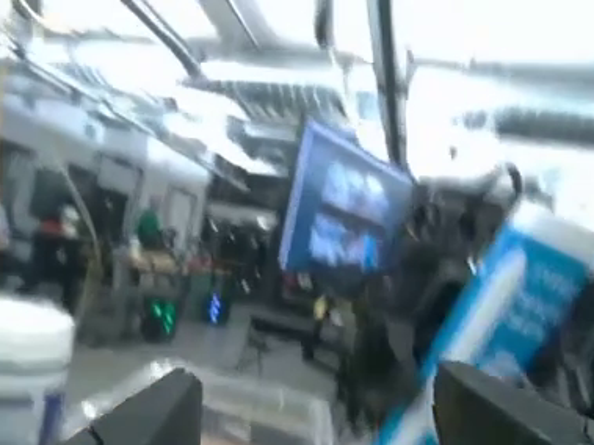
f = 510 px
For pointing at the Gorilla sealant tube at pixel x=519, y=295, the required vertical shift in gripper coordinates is down.
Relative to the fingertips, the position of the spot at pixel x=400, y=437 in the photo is lower.
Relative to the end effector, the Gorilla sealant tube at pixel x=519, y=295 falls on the right.
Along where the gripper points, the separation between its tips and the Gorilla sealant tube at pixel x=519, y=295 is 0.16 metres.
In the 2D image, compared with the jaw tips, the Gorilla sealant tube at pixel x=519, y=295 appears higher.
